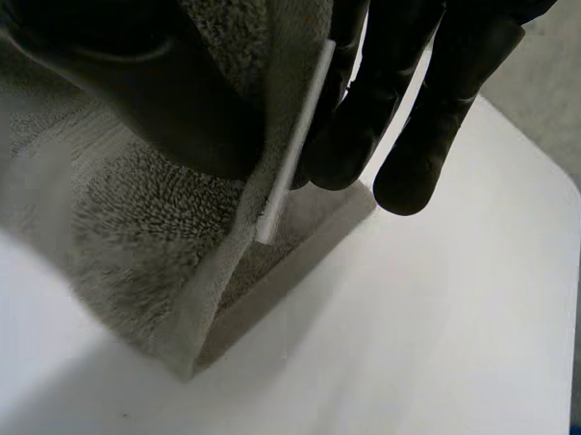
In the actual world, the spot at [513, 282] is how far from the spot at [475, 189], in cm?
11.4

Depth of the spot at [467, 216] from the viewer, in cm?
38.9

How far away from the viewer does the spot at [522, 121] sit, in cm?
60.0

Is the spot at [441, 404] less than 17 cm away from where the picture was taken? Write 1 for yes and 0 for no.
0

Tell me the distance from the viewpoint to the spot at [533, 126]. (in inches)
23.4

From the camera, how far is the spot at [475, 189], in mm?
430

